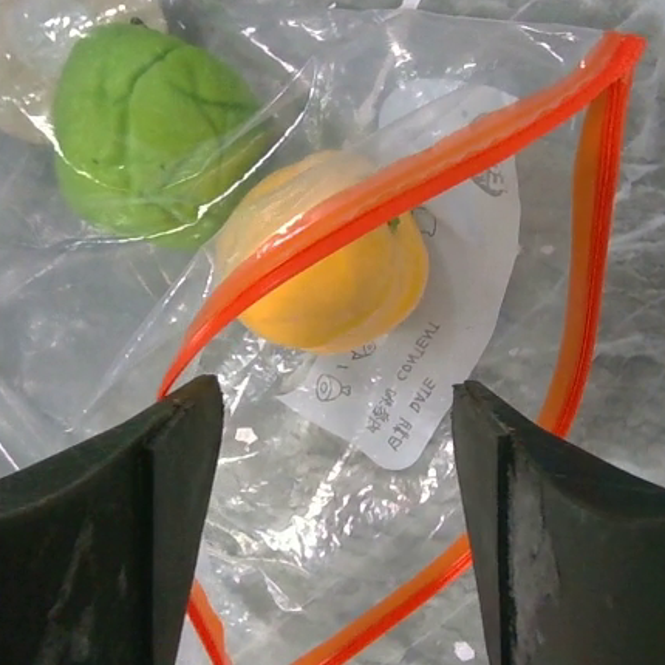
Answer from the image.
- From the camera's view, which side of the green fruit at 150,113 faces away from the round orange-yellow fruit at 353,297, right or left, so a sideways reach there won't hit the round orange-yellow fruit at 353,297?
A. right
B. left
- B.
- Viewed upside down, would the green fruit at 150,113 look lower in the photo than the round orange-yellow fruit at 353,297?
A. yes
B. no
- A.
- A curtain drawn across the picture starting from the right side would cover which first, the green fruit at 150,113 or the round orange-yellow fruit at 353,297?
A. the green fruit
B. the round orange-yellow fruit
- B.
